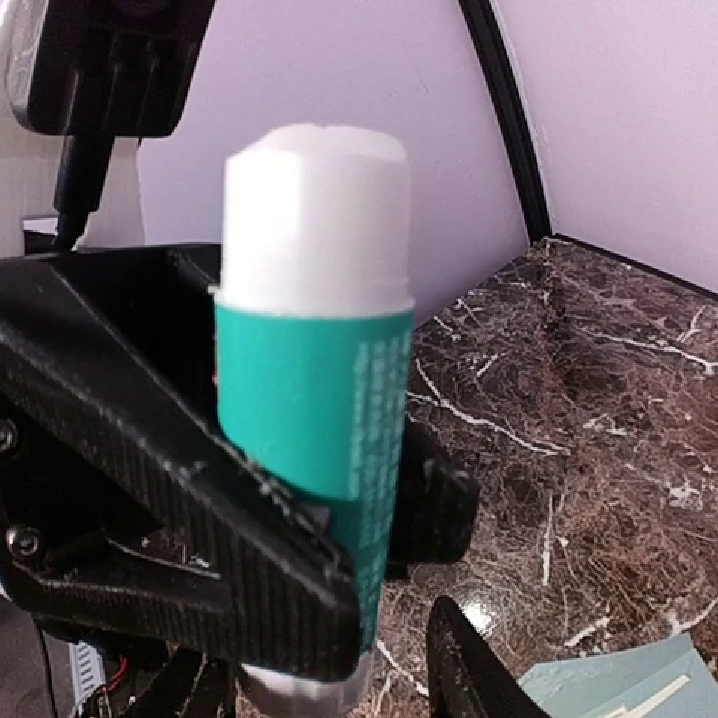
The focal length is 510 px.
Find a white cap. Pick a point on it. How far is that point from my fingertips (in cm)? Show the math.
Where the fingertips would meet: at (331, 620), depth ≈ 9.4 cm
White cap: at (316, 195), depth ≈ 4.8 cm
Ahead = object depth − fingertip depth = 4.8 − 9.4 = -4.6 cm
Right of the fingertips ≈ -0.2 cm
Down from the fingertips ≈ -6.8 cm
Straight-line distance = √(ahead² + right² + down²) = √((-4.6)² + (-0.2)² + (-6.8)²) = 8.2 cm
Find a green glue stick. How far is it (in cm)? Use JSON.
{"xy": [316, 302], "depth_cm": 5.0}
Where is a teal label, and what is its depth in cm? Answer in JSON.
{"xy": [311, 389], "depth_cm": 5.2}
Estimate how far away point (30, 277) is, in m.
0.07
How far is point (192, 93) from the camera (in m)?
0.47
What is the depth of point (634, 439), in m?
0.41
